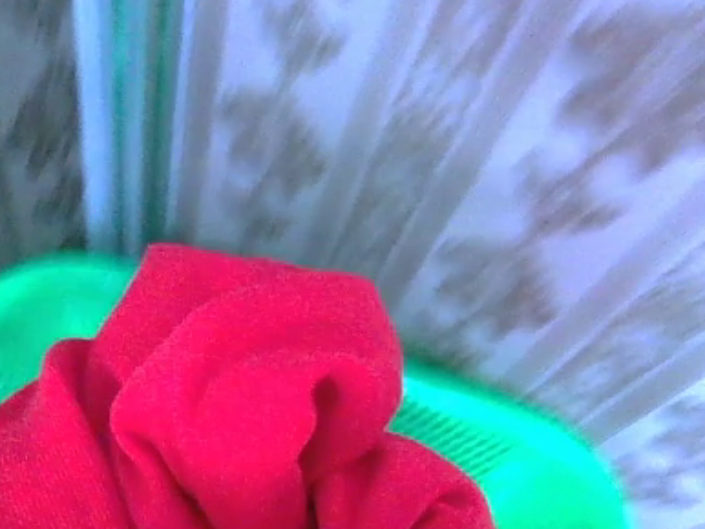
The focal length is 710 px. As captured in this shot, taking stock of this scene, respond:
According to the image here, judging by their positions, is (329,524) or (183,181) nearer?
(329,524)

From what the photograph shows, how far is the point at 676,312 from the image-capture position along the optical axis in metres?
0.324

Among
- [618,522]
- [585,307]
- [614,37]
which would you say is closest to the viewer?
[614,37]

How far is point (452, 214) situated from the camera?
1.172ft

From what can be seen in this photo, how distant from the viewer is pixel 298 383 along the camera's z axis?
0.286 ft

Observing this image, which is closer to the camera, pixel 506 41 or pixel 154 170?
pixel 506 41

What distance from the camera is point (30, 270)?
1.235 feet

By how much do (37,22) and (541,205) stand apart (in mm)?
239

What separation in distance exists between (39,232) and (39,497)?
0.358 meters

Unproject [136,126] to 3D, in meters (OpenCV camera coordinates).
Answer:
(-0.121, -0.076, 0.400)

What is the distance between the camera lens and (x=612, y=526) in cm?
38.1

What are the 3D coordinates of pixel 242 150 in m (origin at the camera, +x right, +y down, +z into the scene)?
(-0.062, -0.064, 0.406)

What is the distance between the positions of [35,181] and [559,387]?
1.014 feet

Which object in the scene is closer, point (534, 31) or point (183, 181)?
point (534, 31)

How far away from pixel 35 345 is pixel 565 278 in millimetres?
287

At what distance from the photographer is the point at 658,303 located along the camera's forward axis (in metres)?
0.325

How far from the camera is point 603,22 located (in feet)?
0.864

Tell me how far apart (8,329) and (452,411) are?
248mm

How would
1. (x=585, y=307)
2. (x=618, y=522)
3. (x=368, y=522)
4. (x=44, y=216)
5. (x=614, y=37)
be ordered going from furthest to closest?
(x=44, y=216), (x=618, y=522), (x=585, y=307), (x=614, y=37), (x=368, y=522)

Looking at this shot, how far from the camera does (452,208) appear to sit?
35.5 centimetres

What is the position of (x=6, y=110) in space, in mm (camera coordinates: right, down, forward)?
(-163, -72, 334)

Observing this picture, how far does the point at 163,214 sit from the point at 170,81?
0.112 m

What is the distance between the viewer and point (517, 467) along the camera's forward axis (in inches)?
16.45
